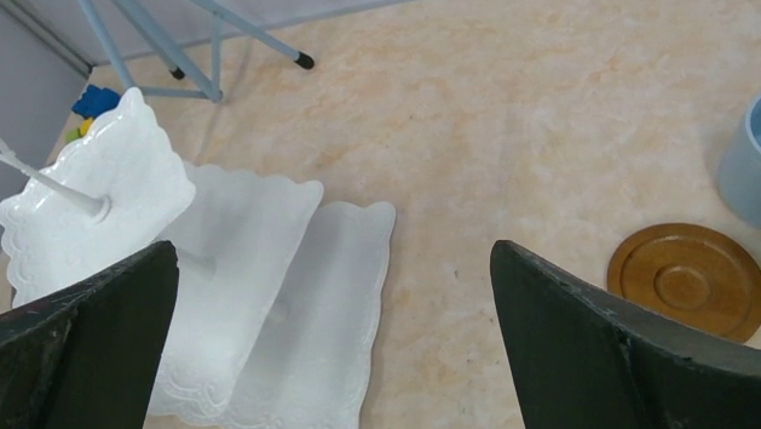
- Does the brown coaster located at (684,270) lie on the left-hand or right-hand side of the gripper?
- Right
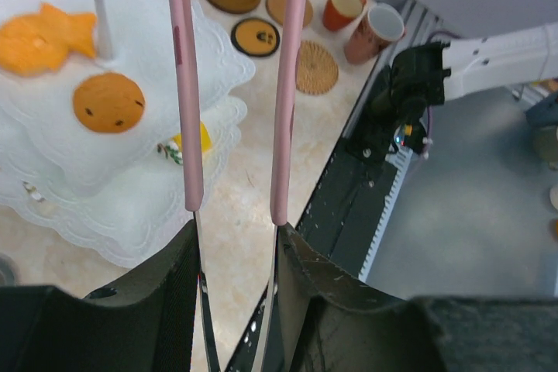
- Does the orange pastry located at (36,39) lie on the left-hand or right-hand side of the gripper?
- Left
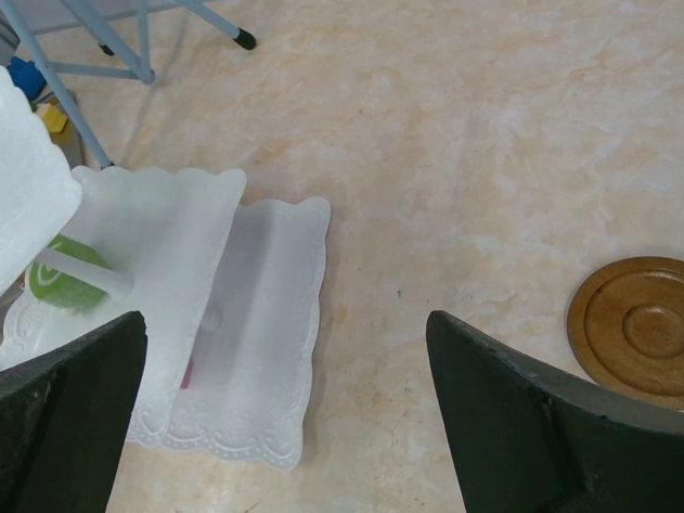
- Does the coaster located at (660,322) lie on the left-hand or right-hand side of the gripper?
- Right
